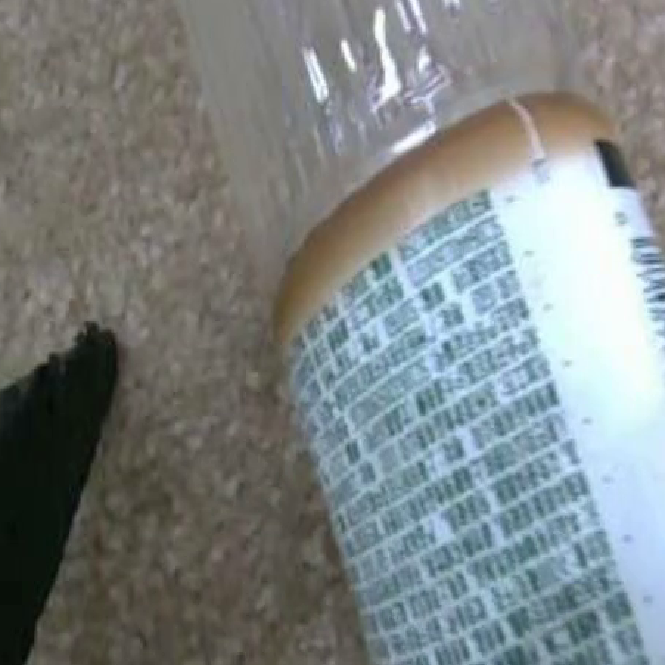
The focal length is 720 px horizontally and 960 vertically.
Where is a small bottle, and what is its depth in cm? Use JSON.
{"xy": [561, 568], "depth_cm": 7.4}
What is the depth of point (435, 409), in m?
0.078
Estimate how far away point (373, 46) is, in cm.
8.8
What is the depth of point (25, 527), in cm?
9.1
